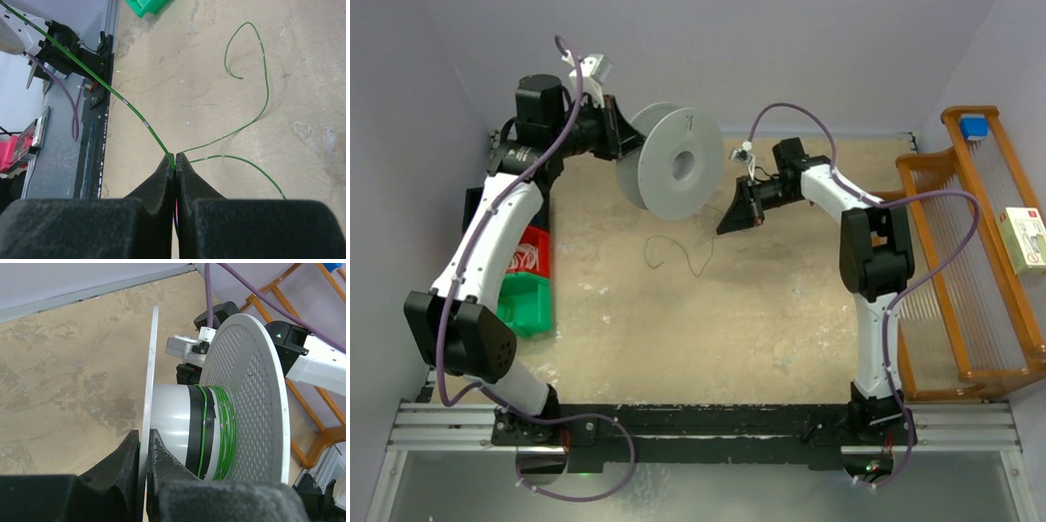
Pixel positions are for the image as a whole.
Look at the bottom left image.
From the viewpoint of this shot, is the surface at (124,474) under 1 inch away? no
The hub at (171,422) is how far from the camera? 6.2 inches
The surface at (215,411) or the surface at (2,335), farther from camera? the surface at (2,335)
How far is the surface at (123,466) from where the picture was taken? 3.3 inches
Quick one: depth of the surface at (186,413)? 6.4 inches
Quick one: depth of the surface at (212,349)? 8.9 inches
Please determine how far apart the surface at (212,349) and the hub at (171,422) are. 4.0 inches
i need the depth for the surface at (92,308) 21.4 inches
